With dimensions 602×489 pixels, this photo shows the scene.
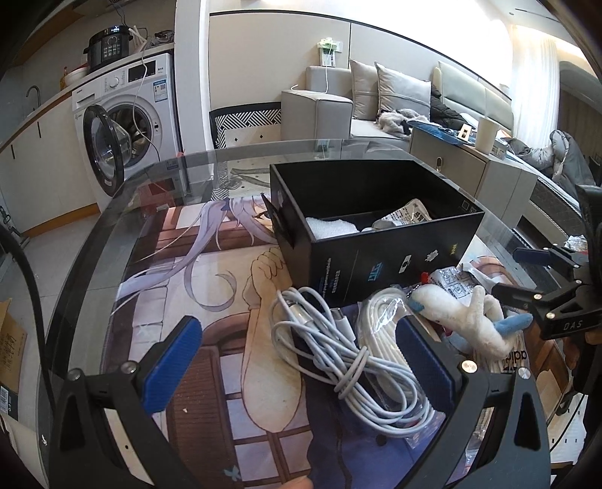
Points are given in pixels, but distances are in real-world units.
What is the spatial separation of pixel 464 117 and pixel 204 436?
245.6cm

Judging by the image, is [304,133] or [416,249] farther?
[304,133]

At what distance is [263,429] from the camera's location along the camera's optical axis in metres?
0.107

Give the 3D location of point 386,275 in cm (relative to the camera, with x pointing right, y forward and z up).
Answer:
(6.6, 16.6, -1.9)

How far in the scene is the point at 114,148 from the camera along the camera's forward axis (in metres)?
0.624

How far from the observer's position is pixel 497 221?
0.307m

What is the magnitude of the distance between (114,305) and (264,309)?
148 mm

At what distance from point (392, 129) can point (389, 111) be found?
0.251 meters

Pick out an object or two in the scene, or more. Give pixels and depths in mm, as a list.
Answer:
- printed packet (408, 215): 242 mm
- printed anime mat (211, 301): 178 mm
- washing machine (128, 117): 768 mm
- sofa (326, 111): 896 mm
- black box (380, 233): 133 mm

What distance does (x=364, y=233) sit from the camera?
0.426 feet

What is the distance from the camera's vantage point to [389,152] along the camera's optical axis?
1.845 feet

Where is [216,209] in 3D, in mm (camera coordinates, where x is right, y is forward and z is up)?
(-108, 282, 53)

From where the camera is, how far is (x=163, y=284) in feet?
0.614

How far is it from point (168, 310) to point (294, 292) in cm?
11.3

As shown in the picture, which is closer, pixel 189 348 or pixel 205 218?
pixel 189 348

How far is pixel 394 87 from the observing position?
1.129 m

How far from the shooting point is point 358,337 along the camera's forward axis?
14.2 cm
